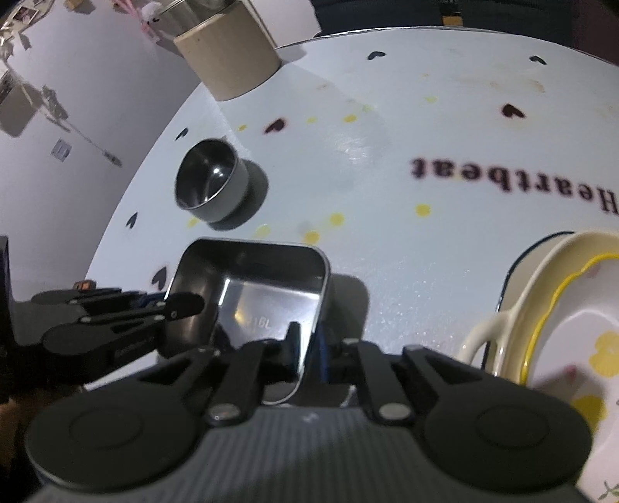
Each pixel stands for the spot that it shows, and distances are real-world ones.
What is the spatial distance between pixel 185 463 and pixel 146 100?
1.09m

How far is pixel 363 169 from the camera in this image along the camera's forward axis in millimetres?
264

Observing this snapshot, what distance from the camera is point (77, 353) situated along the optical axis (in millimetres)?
115

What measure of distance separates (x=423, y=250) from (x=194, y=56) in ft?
1.33

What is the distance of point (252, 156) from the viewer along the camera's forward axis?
336 mm

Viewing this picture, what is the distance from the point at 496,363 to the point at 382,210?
157mm

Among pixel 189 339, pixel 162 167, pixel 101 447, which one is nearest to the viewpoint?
pixel 101 447

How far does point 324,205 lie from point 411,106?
0.528 feet

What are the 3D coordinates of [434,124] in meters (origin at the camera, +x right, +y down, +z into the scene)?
(0.130, -0.145, 0.255)

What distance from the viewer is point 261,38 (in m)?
0.35

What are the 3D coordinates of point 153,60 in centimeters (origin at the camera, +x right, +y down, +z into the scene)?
(-55.4, -71.9, 71.2)

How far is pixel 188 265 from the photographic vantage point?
0.714 ft

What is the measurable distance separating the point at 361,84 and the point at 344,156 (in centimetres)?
13.7

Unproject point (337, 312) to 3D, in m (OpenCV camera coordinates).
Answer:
(0.021, 0.038, 0.219)

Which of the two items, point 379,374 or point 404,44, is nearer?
point 379,374

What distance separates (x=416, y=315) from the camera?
195 mm

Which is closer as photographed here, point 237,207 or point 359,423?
point 359,423

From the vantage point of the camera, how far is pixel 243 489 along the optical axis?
35mm

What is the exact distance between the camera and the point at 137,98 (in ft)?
2.39

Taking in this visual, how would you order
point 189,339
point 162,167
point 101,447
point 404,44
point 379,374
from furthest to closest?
1. point 162,167
2. point 404,44
3. point 189,339
4. point 379,374
5. point 101,447

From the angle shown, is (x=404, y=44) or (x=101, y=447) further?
(x=404, y=44)

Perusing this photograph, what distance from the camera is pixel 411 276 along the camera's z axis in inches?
8.18

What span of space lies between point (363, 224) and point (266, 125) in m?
0.22
